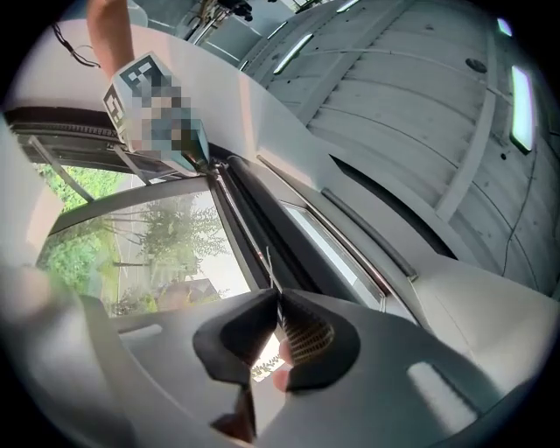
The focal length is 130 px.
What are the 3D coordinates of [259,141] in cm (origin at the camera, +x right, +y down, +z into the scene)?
(-6.3, -29.7, 43.1)

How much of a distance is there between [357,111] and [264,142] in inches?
53.15

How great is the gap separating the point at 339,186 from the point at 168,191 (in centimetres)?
89.9

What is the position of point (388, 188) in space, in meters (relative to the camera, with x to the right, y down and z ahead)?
(0.737, -0.236, 0.716)

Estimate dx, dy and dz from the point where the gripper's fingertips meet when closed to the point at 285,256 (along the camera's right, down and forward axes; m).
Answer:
(0.020, -0.004, 0.090)

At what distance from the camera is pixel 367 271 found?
2.073 ft

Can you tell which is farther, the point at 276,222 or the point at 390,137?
the point at 390,137

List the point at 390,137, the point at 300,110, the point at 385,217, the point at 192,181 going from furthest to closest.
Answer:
the point at 300,110, the point at 390,137, the point at 385,217, the point at 192,181

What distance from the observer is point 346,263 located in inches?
27.66

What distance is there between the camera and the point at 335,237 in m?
0.753

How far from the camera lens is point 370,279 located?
2.022 ft

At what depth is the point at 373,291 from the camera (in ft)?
1.964

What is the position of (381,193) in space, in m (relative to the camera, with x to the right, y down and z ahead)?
(0.729, -0.212, 0.780)

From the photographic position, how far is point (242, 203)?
27.9cm

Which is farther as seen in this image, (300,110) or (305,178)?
(300,110)

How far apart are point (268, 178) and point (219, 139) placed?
263 mm

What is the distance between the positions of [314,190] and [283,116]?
1.606ft

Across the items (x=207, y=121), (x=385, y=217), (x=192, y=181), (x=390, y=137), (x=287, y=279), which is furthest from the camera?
(x=390, y=137)

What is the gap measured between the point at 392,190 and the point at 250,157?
0.885 metres

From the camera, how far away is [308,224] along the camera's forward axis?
87.2 cm

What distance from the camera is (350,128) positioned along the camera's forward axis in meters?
1.071

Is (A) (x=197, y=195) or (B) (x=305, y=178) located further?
(B) (x=305, y=178)

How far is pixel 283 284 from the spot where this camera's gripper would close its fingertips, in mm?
73

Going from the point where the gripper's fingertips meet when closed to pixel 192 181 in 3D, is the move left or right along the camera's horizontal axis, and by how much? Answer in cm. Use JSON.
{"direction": "left", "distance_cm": 26.0}

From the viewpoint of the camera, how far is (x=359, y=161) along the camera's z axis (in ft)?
2.818

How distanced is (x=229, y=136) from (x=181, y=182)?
208mm

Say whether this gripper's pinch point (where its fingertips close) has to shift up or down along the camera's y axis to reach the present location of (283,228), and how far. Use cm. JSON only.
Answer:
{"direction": "up", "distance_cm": 4.5}
